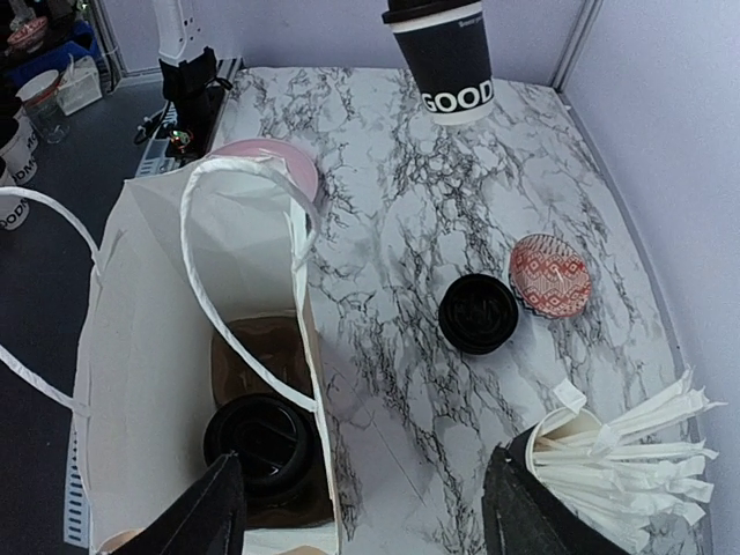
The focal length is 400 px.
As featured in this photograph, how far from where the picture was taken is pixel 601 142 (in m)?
0.681

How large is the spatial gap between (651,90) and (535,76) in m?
0.347

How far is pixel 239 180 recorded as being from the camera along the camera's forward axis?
0.243 m

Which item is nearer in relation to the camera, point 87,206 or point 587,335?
point 587,335

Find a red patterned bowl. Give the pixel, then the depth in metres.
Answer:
(550, 275), 0.502 metres

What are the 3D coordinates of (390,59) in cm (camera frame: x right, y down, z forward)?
(6.4, -46.5, 77.6)

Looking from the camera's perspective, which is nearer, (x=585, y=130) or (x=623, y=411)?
(x=623, y=411)

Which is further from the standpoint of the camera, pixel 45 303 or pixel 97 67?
pixel 97 67

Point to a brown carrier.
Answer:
[257, 352]

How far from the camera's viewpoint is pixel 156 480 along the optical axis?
0.699 ft

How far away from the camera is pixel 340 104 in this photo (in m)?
0.676

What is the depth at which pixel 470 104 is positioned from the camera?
0.315 meters

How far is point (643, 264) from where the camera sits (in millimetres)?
547

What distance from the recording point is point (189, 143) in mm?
589

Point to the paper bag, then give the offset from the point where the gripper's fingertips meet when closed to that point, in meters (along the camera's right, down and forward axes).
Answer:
(140, 347), offset (-0.145, -0.004, 0.137)

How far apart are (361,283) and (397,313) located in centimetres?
5.9

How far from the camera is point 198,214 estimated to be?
0.885 ft

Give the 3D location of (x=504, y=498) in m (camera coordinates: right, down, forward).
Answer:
(0.034, 0.053, 0.079)

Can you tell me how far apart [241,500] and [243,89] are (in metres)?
0.759

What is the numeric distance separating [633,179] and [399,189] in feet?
1.456
